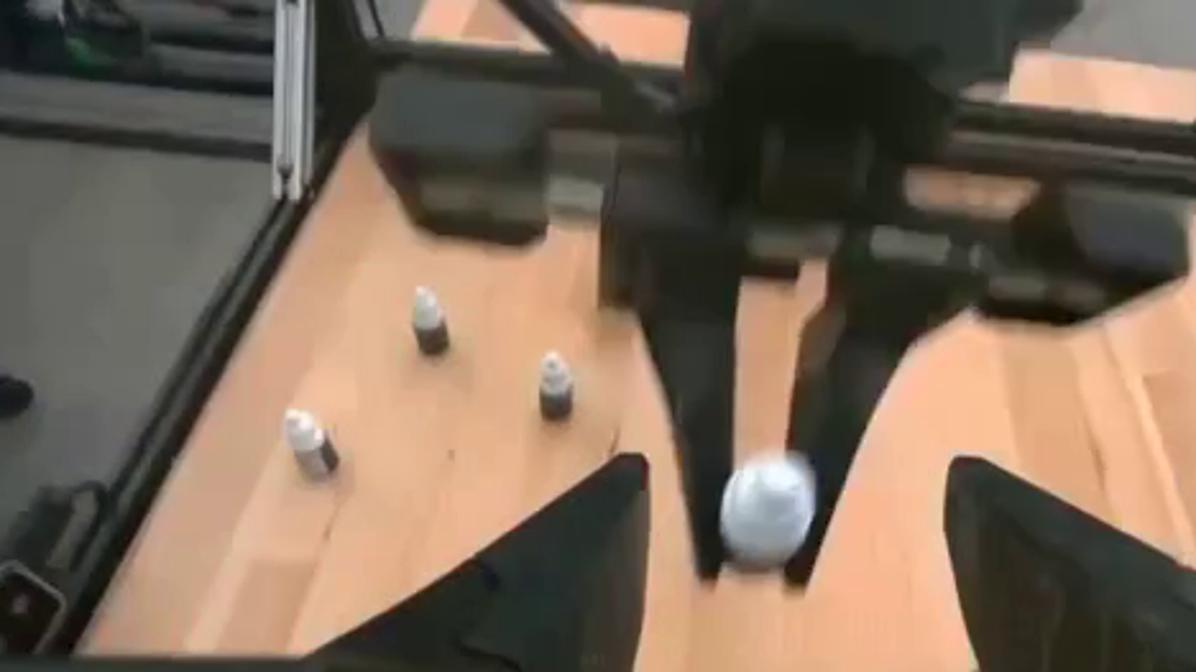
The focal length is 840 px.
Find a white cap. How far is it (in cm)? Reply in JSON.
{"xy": [765, 517], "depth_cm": 16.2}
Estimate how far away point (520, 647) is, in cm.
6.3
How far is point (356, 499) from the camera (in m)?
0.443
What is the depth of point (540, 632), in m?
0.066
